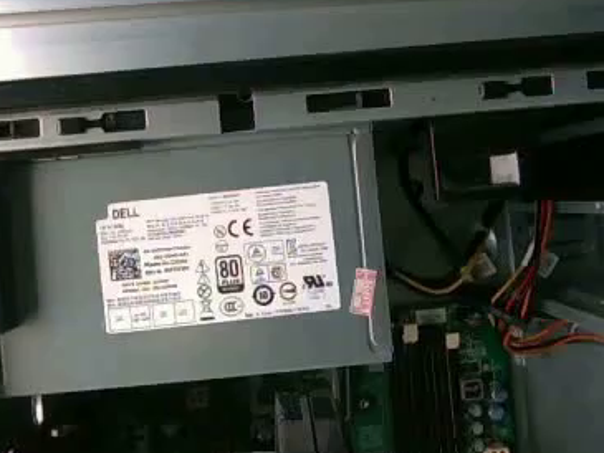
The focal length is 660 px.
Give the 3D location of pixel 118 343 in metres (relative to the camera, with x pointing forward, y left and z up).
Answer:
(0.214, 0.060, -0.038)

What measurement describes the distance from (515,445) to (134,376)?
0.803 feet

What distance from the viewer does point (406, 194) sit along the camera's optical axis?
1.221ft

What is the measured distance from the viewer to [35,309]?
0.210 meters

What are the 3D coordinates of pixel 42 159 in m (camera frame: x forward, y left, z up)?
(0.208, 0.085, 0.022)

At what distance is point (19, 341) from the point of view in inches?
8.27

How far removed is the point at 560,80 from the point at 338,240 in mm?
89

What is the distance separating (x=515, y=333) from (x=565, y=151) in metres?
0.107

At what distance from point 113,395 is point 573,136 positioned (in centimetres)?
26.4

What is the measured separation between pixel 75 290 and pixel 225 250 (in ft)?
0.167

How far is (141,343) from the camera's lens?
21.5cm

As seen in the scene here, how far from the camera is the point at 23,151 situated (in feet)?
0.654

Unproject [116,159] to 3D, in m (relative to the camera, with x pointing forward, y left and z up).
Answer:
(0.210, 0.061, 0.022)

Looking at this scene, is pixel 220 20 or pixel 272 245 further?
pixel 220 20

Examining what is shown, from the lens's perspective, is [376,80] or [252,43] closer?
[376,80]

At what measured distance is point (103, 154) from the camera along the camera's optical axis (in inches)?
8.26

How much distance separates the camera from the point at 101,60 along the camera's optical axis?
14.19 inches

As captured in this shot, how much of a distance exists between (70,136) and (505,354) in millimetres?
272

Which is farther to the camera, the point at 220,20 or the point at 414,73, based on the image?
the point at 220,20

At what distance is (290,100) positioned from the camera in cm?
20.6

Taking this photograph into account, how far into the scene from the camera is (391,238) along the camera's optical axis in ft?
1.223
